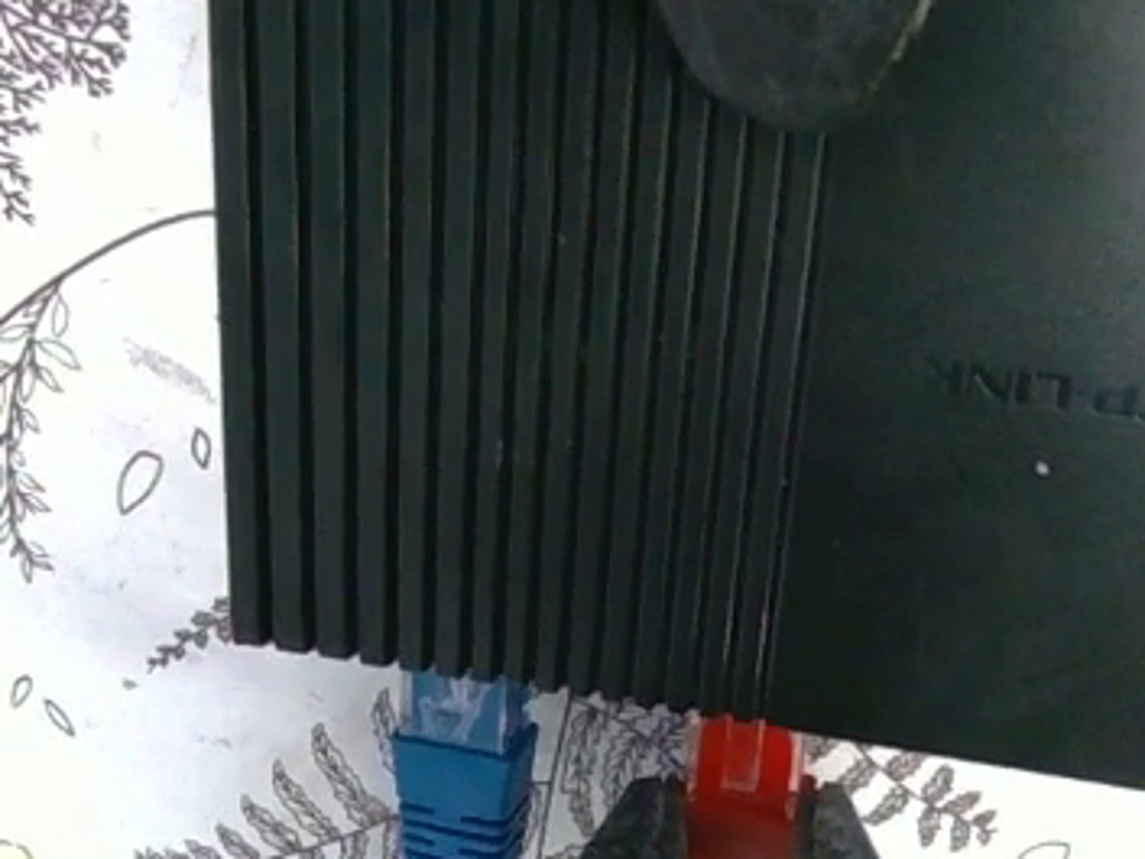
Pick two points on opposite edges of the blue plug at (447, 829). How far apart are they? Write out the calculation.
Physical size ≈ 1.3 cm
Edge pixels: (400, 824), (522, 838)
Size in the image = sqrt((522 - 400)^2 + (838 - 824)^2) = 123 px
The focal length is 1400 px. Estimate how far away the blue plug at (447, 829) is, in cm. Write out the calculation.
Depth = focal length * physical size / size in the image = 1400 * 1.3 / 123 = 14.8 cm
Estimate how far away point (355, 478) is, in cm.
12.4
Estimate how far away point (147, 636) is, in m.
0.163
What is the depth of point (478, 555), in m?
0.122
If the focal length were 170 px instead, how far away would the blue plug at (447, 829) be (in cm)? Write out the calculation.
Depth = focal length * physical size / size in the image = 170 * 1.3 / 123 = 1.8 cm
